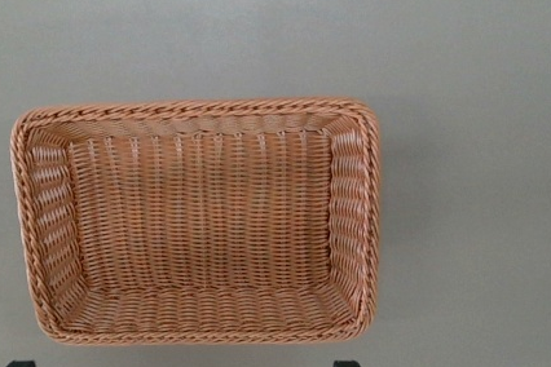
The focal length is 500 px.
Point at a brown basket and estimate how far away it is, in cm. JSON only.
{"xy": [183, 221], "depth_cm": 53.5}
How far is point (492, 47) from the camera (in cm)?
48.7
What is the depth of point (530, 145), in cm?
50.5
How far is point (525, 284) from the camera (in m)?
0.537
